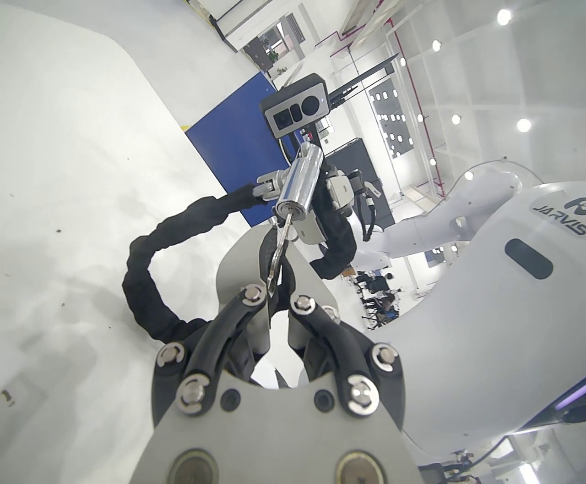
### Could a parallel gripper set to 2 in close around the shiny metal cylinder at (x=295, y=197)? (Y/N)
Y

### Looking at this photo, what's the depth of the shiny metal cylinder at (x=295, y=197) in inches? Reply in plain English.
Depth: 4.9 in.

